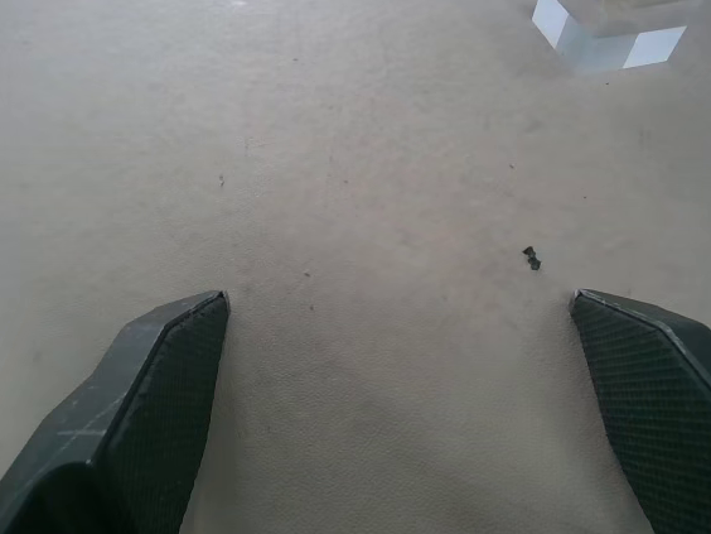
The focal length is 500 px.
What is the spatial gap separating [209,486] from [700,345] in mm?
80

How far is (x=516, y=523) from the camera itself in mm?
83

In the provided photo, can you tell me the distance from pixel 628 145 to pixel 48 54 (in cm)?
16.8

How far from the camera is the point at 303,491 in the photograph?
0.085 metres

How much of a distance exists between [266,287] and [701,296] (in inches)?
3.63

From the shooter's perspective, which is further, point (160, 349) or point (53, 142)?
point (53, 142)

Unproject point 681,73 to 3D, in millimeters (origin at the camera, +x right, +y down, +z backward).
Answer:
(96, -57, -145)

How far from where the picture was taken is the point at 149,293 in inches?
4.09

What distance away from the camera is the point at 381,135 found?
0.130 m

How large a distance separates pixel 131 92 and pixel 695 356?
0.475 ft

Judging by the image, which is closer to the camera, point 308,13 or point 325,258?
point 325,258

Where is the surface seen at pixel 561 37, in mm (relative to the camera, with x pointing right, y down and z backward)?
(62, -69, -148)

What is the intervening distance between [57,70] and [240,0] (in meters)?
0.061

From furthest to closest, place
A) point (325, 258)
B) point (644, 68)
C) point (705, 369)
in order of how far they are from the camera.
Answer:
point (644, 68) → point (325, 258) → point (705, 369)

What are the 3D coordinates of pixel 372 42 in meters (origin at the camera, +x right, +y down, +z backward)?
(0.005, -0.069, -0.153)

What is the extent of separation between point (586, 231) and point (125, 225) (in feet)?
0.352

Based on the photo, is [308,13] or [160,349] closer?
[160,349]

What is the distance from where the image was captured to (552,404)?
0.091 meters

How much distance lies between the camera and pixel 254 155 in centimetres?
12.6

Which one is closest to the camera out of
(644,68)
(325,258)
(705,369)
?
(705,369)

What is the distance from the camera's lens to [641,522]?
8.4cm

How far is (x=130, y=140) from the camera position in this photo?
0.129 m

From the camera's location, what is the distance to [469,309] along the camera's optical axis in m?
0.101
